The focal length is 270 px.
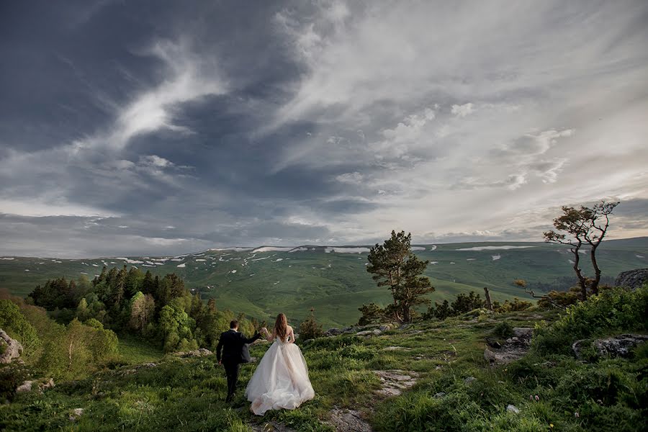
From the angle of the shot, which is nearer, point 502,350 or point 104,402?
point 104,402

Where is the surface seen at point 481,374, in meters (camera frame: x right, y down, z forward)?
(5.51, 5.54, 9.38)

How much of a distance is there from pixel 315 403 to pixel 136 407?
8.09 meters

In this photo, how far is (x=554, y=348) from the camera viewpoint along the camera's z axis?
11.3 m

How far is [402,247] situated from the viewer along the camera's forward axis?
137 feet

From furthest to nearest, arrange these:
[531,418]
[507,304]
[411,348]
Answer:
1. [507,304]
2. [411,348]
3. [531,418]

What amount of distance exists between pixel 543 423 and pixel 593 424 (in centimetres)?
86

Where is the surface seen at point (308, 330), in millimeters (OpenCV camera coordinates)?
(-2901, 21523, 50188)

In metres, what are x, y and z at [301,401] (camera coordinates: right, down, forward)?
(-0.78, 6.42, 9.27)

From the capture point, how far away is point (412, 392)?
978 cm

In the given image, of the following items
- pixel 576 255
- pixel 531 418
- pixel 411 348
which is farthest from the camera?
pixel 576 255

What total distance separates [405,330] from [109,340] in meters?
69.8

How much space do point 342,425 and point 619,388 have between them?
263 inches

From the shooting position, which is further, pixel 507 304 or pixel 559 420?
pixel 507 304

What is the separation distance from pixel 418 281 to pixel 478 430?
39.1 meters

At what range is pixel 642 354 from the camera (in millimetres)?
7258

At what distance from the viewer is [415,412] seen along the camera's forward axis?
23.6 ft

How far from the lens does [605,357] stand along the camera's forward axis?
321 inches

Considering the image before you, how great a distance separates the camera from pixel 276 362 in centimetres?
1026

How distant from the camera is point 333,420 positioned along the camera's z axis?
26.5 ft

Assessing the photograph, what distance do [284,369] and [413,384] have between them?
5.25 meters

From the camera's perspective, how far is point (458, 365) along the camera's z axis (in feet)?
41.4
